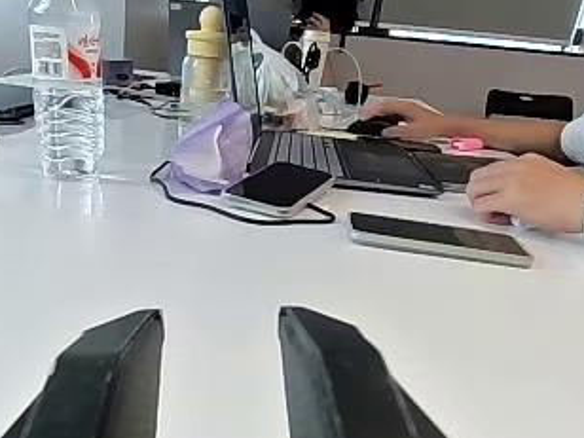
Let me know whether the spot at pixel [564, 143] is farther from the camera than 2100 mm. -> No.
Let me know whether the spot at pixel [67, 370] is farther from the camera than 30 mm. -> Yes.
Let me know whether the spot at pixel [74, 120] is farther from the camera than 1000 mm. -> No.
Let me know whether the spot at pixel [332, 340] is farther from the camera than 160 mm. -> No.
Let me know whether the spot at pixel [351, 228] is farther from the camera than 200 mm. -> Yes.
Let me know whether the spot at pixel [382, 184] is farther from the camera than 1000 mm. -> No.
